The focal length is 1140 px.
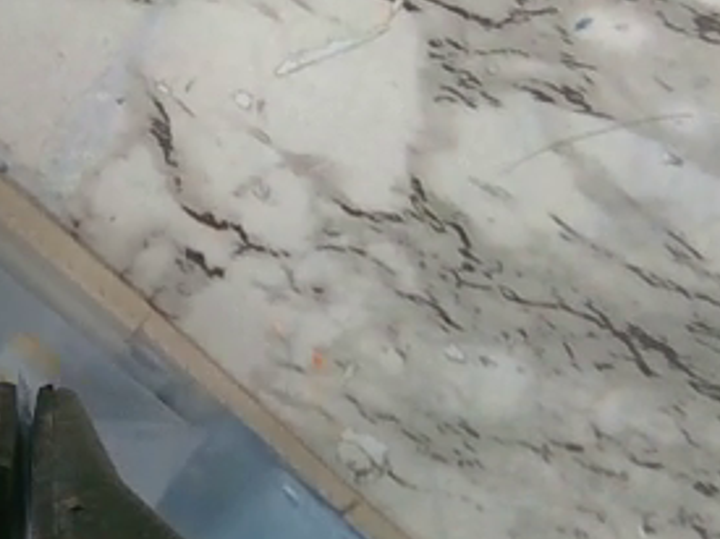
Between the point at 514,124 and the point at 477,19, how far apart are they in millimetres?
16

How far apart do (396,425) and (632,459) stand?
0.034 meters

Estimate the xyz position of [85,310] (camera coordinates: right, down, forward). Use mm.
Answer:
(-43, 6, 174)

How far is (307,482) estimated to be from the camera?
18.3 centimetres

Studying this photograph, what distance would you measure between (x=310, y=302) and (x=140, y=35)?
48 mm

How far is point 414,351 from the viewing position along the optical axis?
0.179m

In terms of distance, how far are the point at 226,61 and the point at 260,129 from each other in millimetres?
11

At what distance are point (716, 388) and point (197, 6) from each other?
0.305 ft

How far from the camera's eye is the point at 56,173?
17.1cm

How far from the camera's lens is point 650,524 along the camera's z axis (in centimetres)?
18.5

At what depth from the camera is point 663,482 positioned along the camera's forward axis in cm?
18.4

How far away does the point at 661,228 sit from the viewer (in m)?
0.175

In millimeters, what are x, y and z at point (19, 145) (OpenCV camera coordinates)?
(-52, -19, 170)

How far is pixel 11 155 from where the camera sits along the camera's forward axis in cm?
17.0

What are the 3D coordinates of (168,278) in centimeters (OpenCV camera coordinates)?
(-3.0, 0.1, 17.5)

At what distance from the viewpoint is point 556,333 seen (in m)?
0.179

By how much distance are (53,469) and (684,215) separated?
0.104 metres

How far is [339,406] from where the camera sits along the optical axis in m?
0.180
